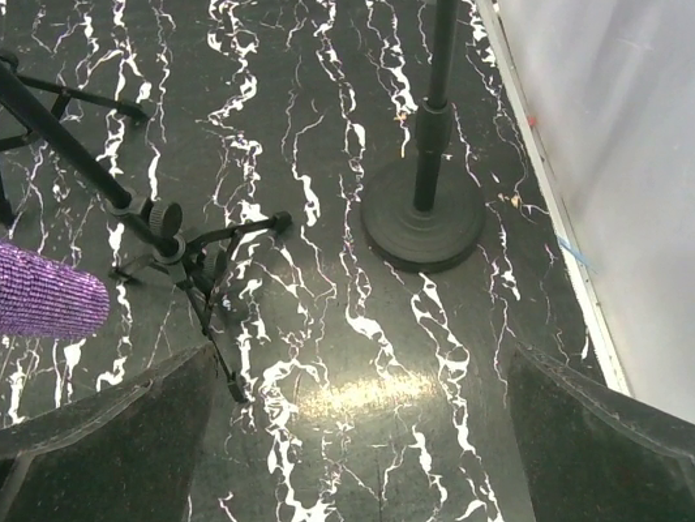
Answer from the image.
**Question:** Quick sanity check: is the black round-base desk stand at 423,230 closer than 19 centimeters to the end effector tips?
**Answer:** no

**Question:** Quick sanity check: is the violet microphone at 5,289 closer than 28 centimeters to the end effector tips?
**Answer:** yes

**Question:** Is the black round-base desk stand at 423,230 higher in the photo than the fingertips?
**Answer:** yes

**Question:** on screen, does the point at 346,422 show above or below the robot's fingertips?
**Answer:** below

